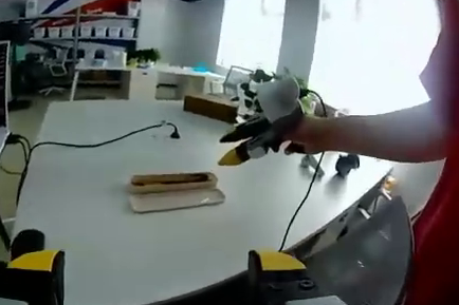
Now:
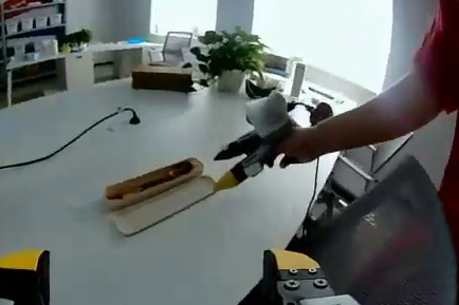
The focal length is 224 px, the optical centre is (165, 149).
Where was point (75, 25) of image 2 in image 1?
[146, 43]
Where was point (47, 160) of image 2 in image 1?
[93, 148]
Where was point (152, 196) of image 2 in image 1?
[168, 192]
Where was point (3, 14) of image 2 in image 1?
[79, 16]
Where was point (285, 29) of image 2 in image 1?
[340, 78]
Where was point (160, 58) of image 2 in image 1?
[220, 90]
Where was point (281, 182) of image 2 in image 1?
[285, 209]
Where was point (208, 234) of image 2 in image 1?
[202, 229]
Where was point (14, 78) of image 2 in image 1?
[80, 79]
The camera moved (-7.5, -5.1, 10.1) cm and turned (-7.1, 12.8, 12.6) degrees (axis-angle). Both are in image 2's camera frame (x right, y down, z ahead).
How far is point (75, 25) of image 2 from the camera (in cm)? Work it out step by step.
In image 1: (146, 43)
Lens distortion: too large to triangulate
Depth by eye ≈ 420.4 cm
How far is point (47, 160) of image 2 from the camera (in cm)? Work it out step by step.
In image 1: (93, 148)
Lens distortion: too large to triangulate
Depth by eye ≈ 56.2 cm
